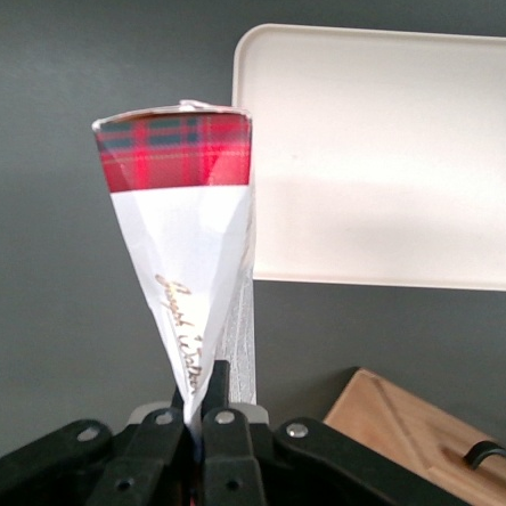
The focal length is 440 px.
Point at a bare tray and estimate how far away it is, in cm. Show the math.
Location: (402, 152)
Edge pixels: (405, 285), (417, 33)
Size in pixels = √((417 - 405)² + (285 - 33)²) = 252 px
Physical size ≈ 26.8 cm
Depth = focal length × physical size / size in pixels = 440 × 26.8 / 252 = 46.8 cm
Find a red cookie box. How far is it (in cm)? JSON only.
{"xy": [177, 204], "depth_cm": 12.9}
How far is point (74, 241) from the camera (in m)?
0.494
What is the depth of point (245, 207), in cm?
13.1
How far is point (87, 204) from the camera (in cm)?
48.5
